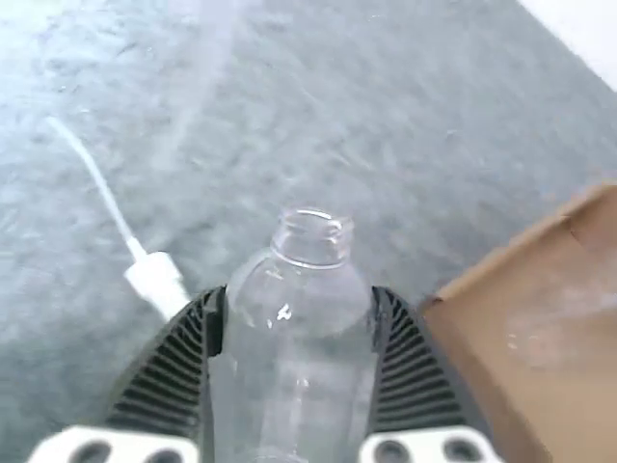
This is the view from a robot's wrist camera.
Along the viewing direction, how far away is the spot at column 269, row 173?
That's 0.287 metres.
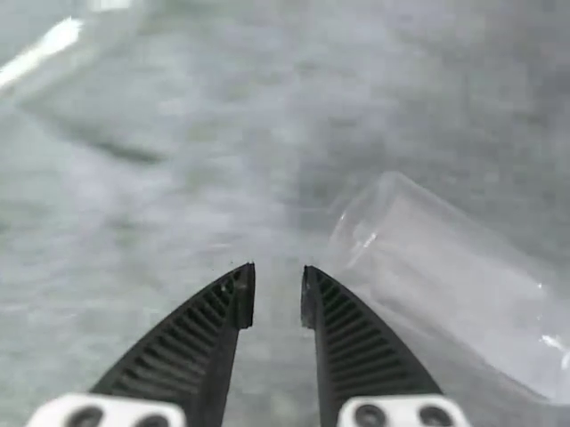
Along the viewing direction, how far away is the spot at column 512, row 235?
That's 0.151 metres.
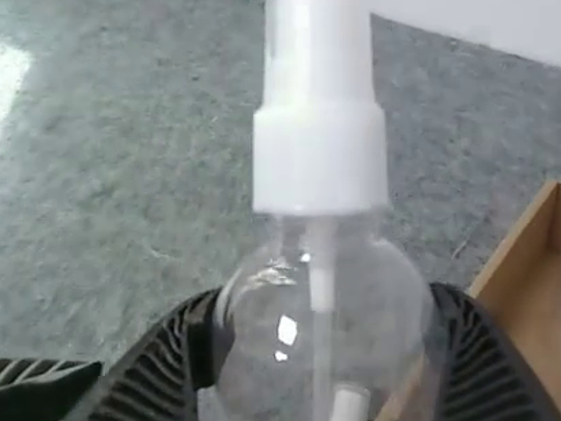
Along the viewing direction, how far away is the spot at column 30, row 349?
That's 0.346 metres.
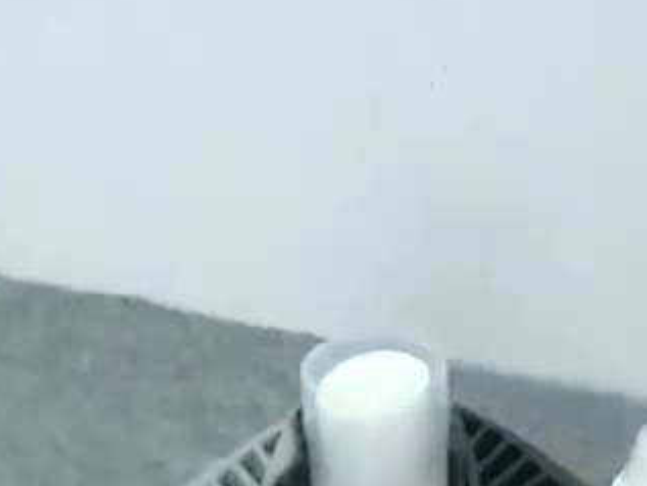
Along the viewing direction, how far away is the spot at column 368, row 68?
That's 0.505 metres.
